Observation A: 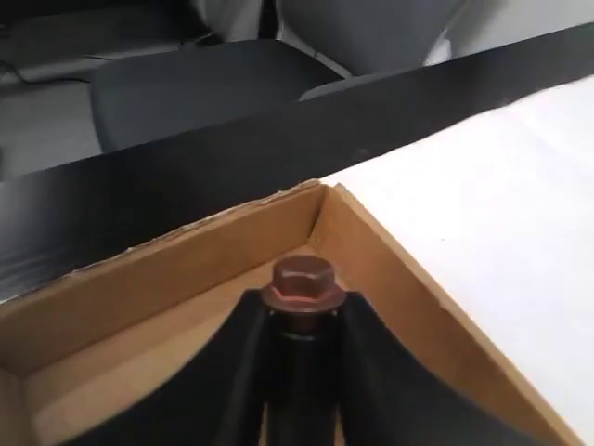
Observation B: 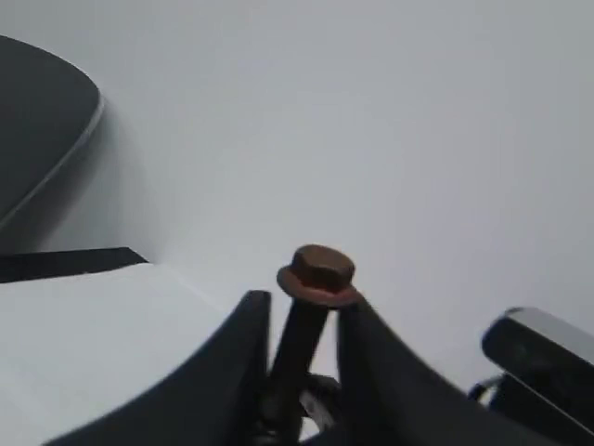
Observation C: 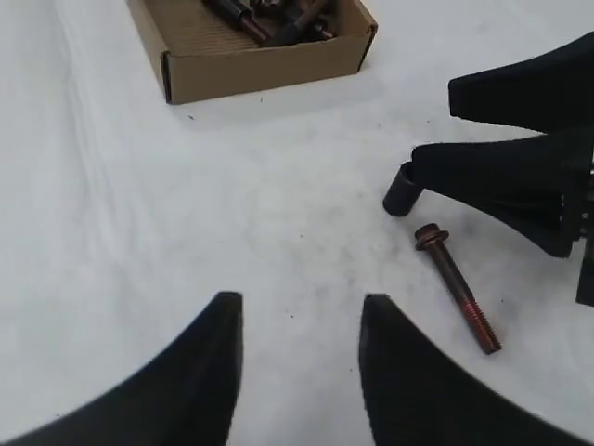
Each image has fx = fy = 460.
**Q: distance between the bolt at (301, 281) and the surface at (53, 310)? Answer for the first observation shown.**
Straight line: 103 mm.

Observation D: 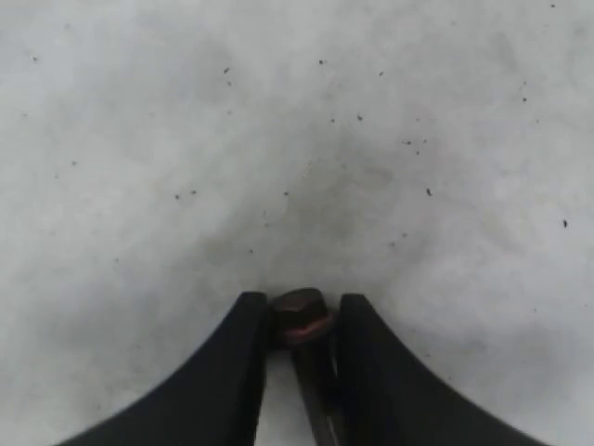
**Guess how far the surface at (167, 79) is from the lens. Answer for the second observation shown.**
I'd estimate 816 mm.

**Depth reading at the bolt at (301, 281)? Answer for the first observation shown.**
The depth is 103 mm.

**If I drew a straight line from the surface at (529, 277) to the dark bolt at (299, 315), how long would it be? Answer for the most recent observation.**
Just about 69 mm.

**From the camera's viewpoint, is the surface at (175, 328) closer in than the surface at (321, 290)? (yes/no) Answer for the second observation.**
no

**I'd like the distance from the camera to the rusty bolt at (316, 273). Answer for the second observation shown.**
About 101 mm.

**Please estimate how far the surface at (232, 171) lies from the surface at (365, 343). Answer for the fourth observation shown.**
About 57 mm, straight-line.

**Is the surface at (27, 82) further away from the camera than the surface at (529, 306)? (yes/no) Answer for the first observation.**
yes

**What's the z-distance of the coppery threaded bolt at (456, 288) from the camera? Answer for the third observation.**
Estimated at 246 mm.

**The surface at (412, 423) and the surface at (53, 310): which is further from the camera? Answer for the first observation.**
The surface at (53, 310) lies farther out.

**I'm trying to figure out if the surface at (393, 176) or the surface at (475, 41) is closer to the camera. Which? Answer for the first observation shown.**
Going with the surface at (393, 176).

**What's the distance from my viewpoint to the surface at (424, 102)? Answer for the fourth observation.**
Around 128 mm.

